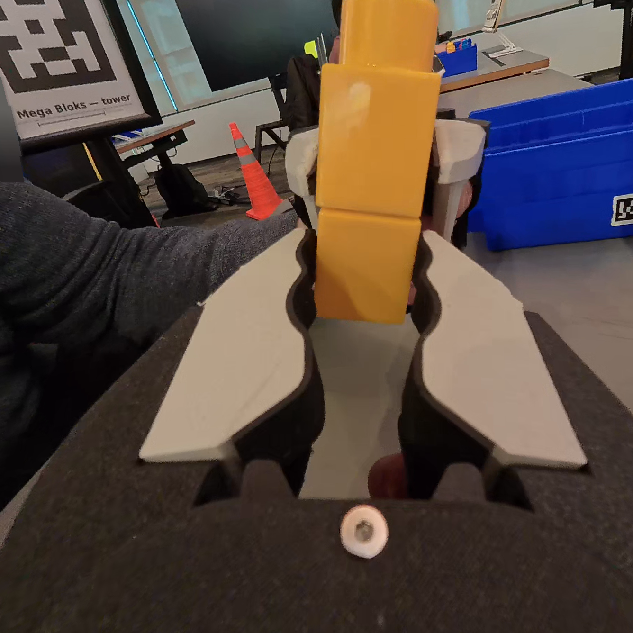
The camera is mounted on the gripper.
> The spot at pixel <621, 120> is how far from the camera? Roughly is fine. Tell me briefly.
Close to 39 centimeters.
> Find the distance between the spot at pixel <119, 250> and the camera. Roughly is fine. Answer in a sentence.
The depth is 40 centimeters.
> For this image, determine the depth of the spot at pixel <61, 435>. Roughly is fine. Tell me briefly.
Approximately 36 centimeters.
> Let me know whether the spot at pixel <632, 525> is farther from the camera than 10 centimeters.
No.
